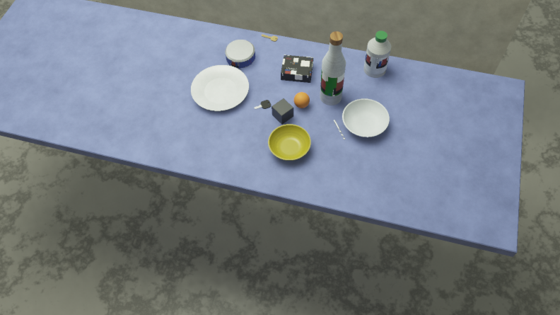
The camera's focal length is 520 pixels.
1. Guess how far the box near (297, 69) is from the lens. Answer in a sentence.
Looking through the camera, the box near (297, 69) is about 4.7 ft away.
2. how far away is the bowl near (365, 117) from the camera in this shot
Answer in a sentence.
The camera is separated from the bowl near (365, 117) by 4.5 ft.
3. For this image, is the camera closer to the surface at (484, 52) or not, when compared with the bottle near (333, 71)?
No.
4. Distance from camera: which is greater, the surface at (359, 41) or the surface at (107, 154)? Answer in a sentence.
For the surface at (359, 41) versus the surface at (107, 154), the deeper object is the surface at (359, 41).
5. Check which of the surface at (141, 261) and the surface at (294, 144) is farther from the camera. Answer in a sentence.
Of the surface at (141, 261) and the surface at (294, 144), the one sitting further away is the surface at (141, 261).
6. Distance, the bottle near (333, 71) to the surface at (484, 52)? Answer in a sentence.
The segment joining the bottle near (333, 71) and the surface at (484, 52) has a length of 2.7 ft.
